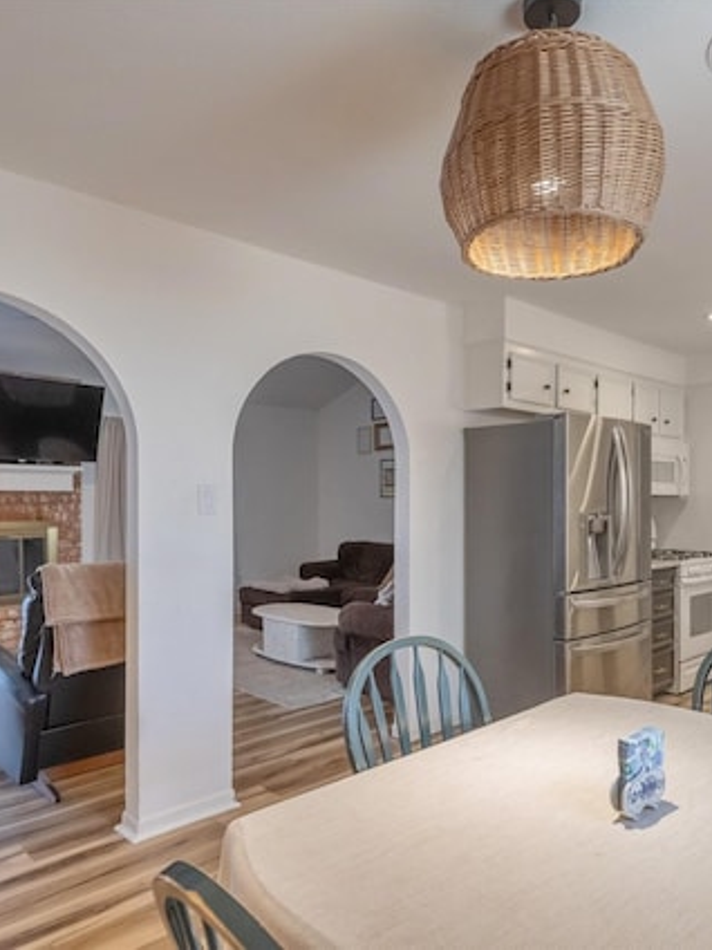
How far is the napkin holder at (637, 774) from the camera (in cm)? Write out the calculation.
Endpoints: (640, 728), (640, 819)
Physical size: about 16.0 cm
Size in pixels = 819 - 728 = 91 px
Focal length: about 720 px
Distance = focal length * physical size / size in pixels = 720 * 16.0 / 91 = 126.6 cm
